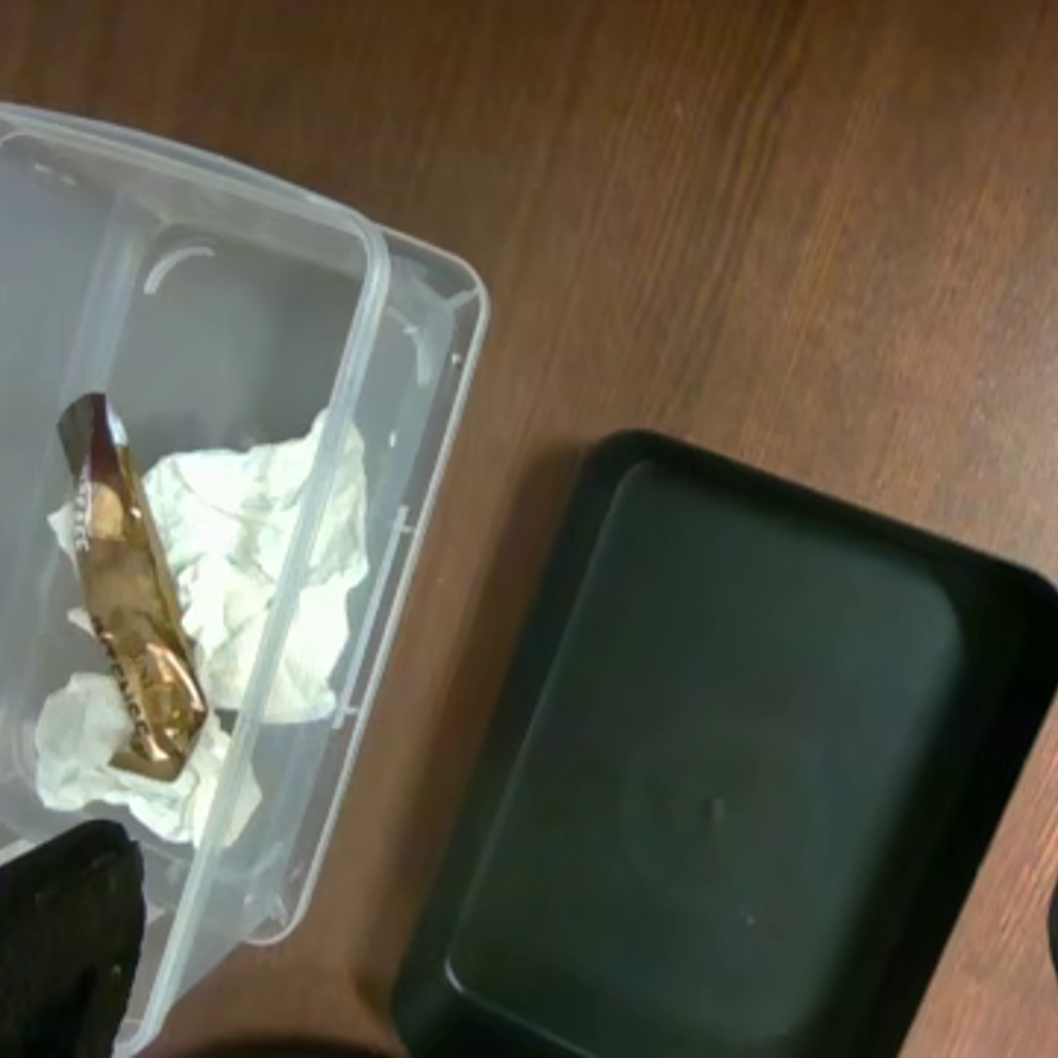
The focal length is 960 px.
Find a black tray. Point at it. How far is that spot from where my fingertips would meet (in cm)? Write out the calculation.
Where the fingertips would meet: pixel (589, 876), depth ≈ 9.5 cm
Black tray: pixel (786, 674), depth ≈ 38.5 cm
Forward = object depth - fingertip depth = 38.5 - 9.5 = 29.0 cm
Right of the fingertips ≈ 7.9 cm
Down from the fingertips ≈ 2.5 cm
Straight-line distance = √(forward² + right² + down²) = √(29.0² + 7.9² + 2.5²) = 30.2 cm
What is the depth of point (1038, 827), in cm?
36.6
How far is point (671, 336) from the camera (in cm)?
39.5
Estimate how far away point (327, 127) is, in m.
0.427
